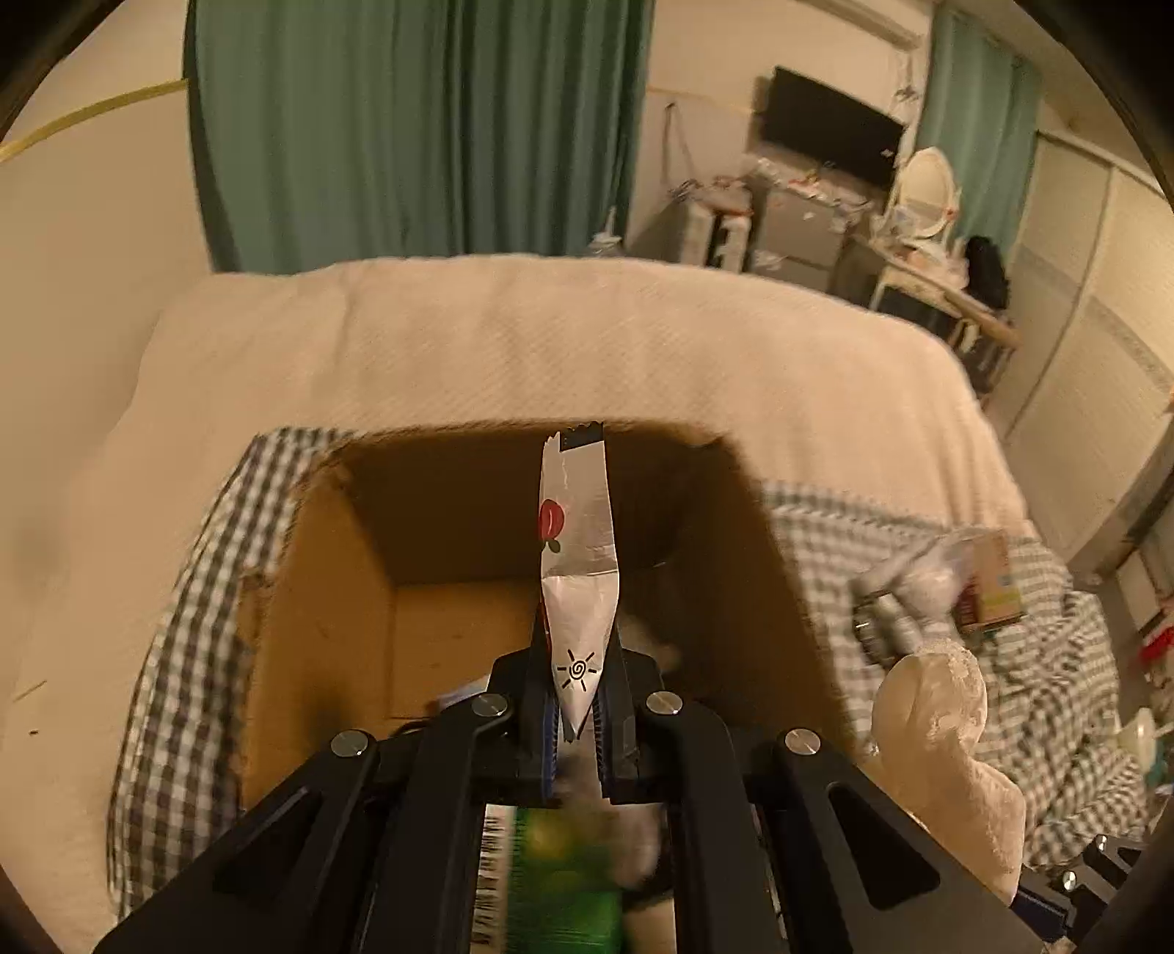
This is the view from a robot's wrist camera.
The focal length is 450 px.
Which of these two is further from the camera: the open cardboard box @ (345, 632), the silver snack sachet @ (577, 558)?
I think the open cardboard box.

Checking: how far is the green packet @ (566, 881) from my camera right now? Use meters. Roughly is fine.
Depth: 0.14 meters.

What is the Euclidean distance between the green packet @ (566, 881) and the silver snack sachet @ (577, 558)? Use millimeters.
I'd say 155 millimeters.

